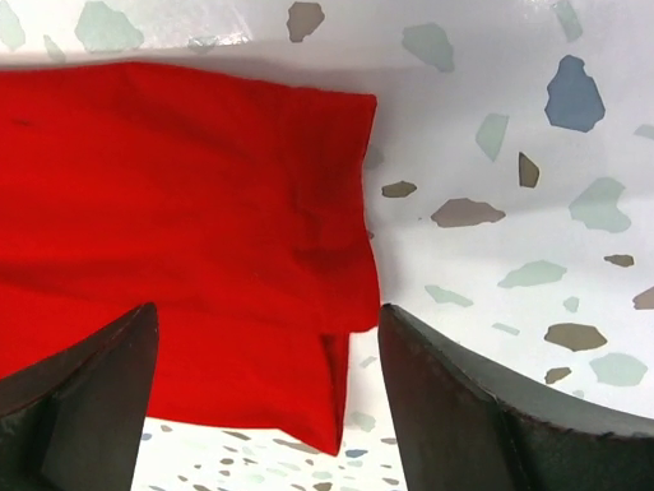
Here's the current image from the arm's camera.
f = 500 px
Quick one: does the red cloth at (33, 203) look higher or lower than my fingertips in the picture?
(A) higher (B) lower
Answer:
(A) higher
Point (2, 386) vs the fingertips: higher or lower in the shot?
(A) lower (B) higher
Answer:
(A) lower
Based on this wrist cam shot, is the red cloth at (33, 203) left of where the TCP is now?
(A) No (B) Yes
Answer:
(B) Yes
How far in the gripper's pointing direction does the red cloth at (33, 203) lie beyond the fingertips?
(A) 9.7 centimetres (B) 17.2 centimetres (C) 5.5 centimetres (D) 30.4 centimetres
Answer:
(C) 5.5 centimetres
